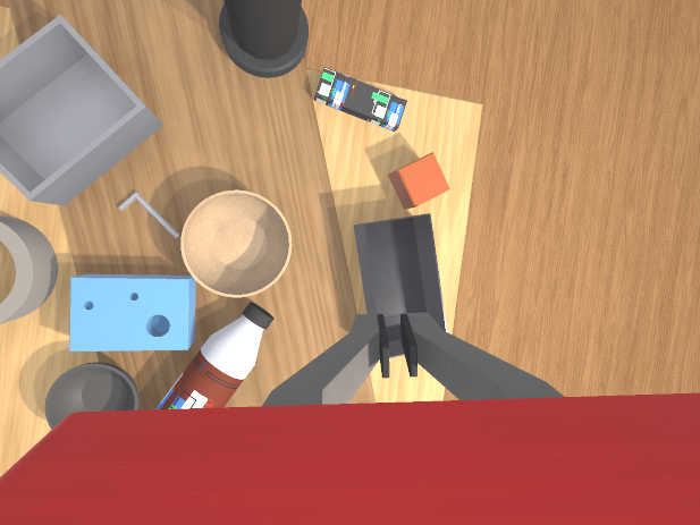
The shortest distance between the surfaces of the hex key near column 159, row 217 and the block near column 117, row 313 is 0.038 meters.
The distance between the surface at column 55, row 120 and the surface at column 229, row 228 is 0.194 meters.
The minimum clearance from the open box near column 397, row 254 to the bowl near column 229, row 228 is 0.072 meters.
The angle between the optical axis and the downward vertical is 10°.
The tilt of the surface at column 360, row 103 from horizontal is 0°.
